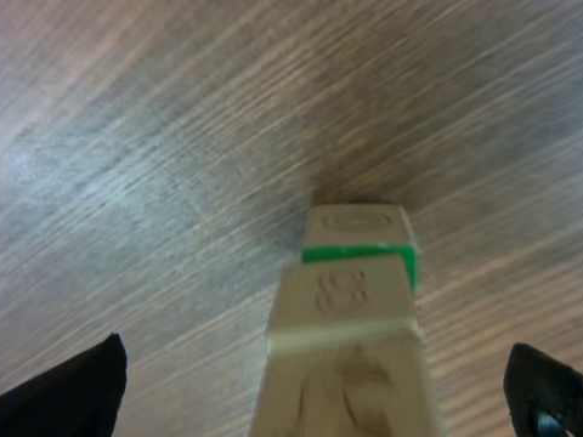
the surface at (x=90, y=278) depth (from camera) (mm) = 152
the surface at (x=34, y=324) depth (from camera) (mm) = 165
the surface at (x=126, y=226) depth (from camera) (mm) = 141
the surface at (x=381, y=57) depth (from camera) (mm) = 110
the surface at (x=358, y=353) depth (from camera) (mm) = 78
